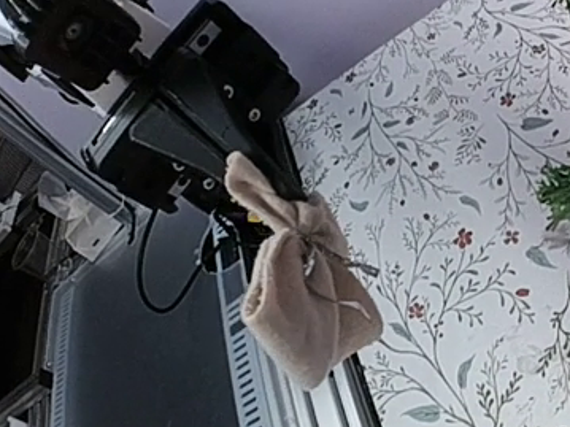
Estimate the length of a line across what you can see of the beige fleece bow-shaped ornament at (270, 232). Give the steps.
Real span ≈ 8.5 cm
Opposite edges: (231, 154), (336, 362)
Apparent span = √((336 - 231)² + (362 - 154)²) = 233 px
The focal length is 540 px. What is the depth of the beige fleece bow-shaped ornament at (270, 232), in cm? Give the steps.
Depth = focal length · real span / apparent span = 540 · 8.5 / 233 = 19.7 cm
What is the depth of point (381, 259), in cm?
51.7
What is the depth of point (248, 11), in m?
0.71
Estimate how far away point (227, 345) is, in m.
0.56
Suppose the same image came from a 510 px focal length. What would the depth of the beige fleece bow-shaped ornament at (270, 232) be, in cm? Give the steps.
Depth = focal length · real span / apparent span = 510 · 8.5 / 233 = 18.6 cm
